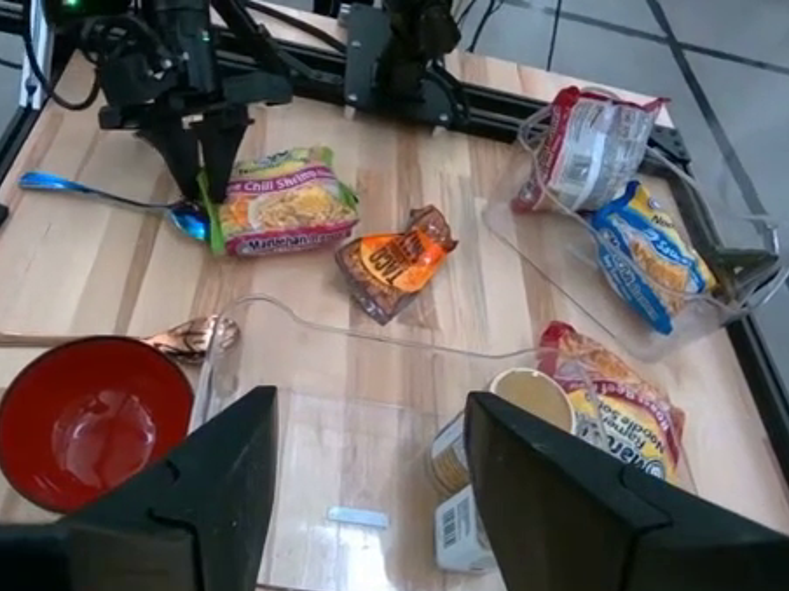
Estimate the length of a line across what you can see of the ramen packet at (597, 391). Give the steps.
Real size ≈ 12.7 cm
Endpoints: (548, 354), (679, 455)
Size in pixels = √((679 − 548)² + (455 − 354)²) = 165 px
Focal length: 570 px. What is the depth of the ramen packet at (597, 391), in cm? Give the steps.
Depth = focal length × real size ÷ size in pixels = 570 × 12.7 ÷ 165 = 43.9 cm
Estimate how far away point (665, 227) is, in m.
0.576
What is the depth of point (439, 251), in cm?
53.4
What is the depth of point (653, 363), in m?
0.543
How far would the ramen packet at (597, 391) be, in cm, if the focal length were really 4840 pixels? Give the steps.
Depth = focal length × real size ÷ size in pixels = 4840 × 12.7 ÷ 165 = 372.5 cm
